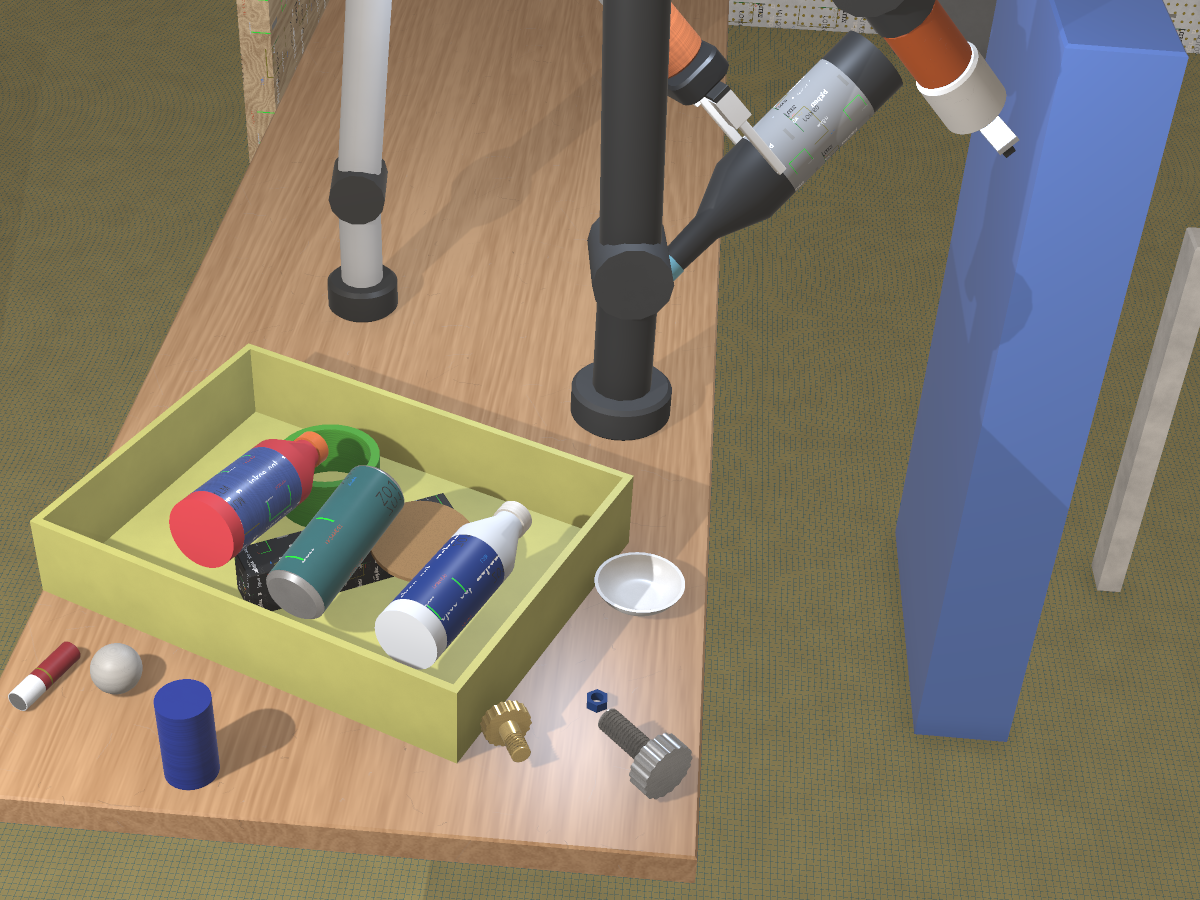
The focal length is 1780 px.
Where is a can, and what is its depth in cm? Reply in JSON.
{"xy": [335, 542], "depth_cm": 141.0}
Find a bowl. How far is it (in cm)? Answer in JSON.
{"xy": [639, 583], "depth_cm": 152.4}
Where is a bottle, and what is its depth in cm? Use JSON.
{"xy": [246, 499], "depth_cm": 142.8}
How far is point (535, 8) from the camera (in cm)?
248.3
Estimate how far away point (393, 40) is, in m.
2.38
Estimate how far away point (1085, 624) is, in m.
2.88
